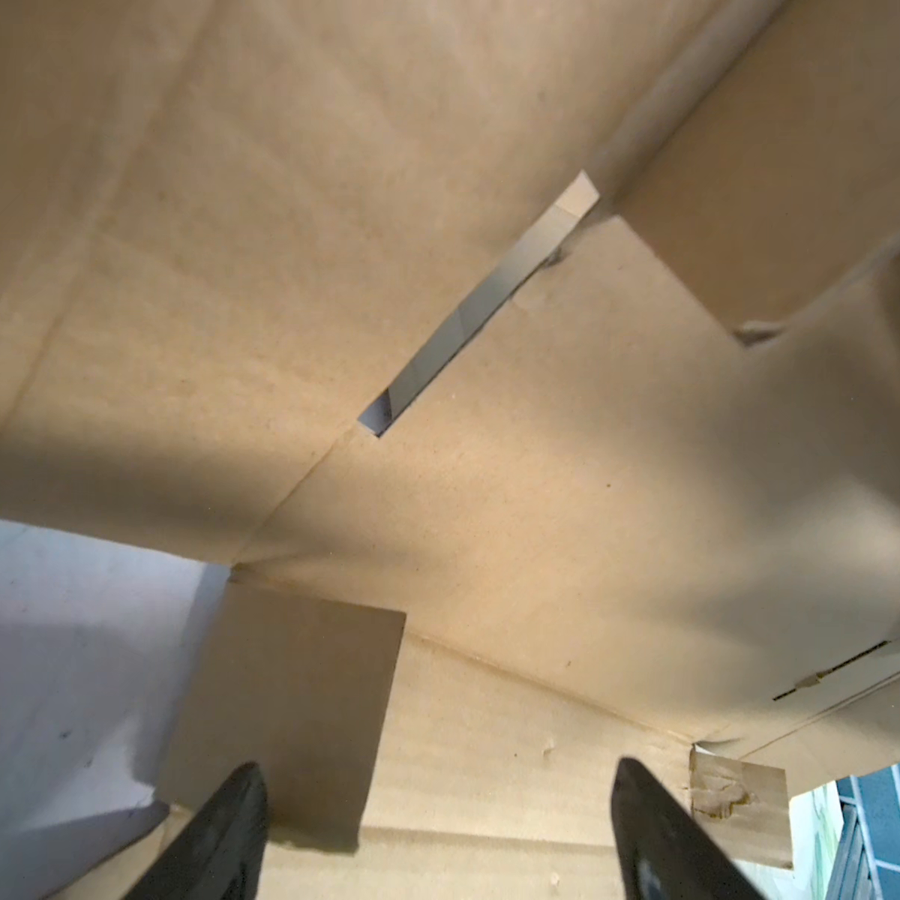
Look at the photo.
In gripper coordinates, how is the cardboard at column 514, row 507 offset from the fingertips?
Shift 0.8 in to the right, 1.1 in up and 2.0 in forward.
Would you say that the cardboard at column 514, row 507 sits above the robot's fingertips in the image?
Yes.
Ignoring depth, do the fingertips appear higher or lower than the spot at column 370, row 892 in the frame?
The fingertips are higher in the frame.
